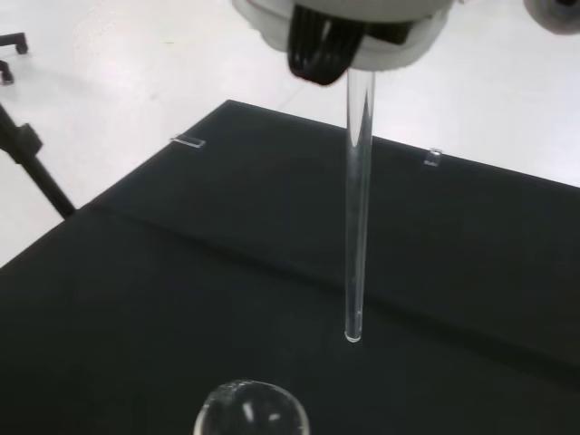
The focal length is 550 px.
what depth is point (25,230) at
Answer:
~1.733 metres
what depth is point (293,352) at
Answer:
~0.501 metres
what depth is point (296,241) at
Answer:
~0.627 metres
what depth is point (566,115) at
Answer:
~2.540 metres
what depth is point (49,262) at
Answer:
~0.574 metres
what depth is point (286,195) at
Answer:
~0.700 metres
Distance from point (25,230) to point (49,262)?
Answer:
~1.295 metres
